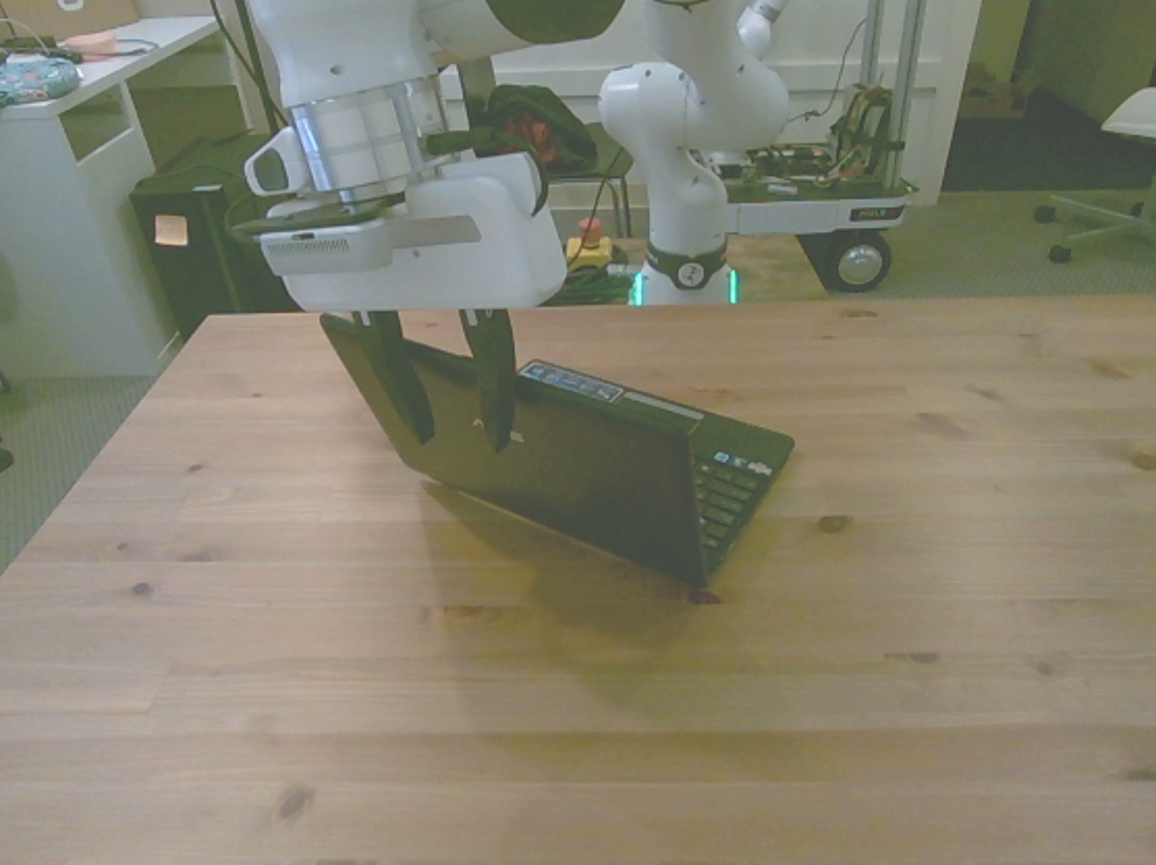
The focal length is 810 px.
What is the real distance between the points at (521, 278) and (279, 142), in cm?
15.7
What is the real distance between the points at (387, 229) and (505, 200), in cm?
8.8
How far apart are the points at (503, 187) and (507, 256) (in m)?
0.035
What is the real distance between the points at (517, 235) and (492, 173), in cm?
3.3
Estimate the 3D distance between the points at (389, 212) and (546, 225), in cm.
8.8
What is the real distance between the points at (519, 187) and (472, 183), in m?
0.024
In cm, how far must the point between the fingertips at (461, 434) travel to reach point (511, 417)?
4.7
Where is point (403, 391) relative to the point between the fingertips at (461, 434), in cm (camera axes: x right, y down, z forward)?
-3.8, -2.8, 0.3
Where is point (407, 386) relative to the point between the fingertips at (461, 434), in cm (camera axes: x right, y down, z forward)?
-3.6, -3.1, 0.6
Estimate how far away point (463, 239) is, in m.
0.430
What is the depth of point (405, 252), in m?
0.455
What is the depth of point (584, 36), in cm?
44.7
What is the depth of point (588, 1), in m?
0.425
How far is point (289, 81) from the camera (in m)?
0.413
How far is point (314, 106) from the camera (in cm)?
40.8
